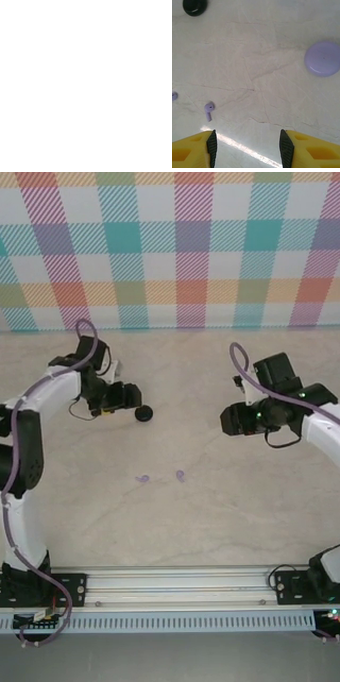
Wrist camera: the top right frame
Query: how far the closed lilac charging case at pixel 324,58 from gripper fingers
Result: 0.168m
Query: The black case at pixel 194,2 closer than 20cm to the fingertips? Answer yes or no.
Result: no
